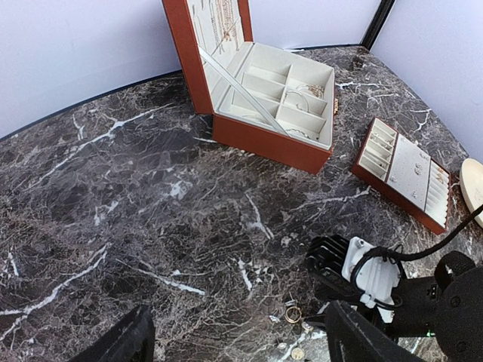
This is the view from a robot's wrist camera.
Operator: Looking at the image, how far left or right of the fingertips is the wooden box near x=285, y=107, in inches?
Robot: right by 3.1 inches
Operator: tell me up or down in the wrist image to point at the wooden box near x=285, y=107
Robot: up
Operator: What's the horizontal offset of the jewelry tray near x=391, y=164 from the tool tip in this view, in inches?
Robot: right by 10.6 inches
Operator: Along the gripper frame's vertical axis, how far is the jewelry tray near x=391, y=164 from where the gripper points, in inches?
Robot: down by 1.8 inches
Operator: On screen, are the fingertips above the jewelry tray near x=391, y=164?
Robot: no
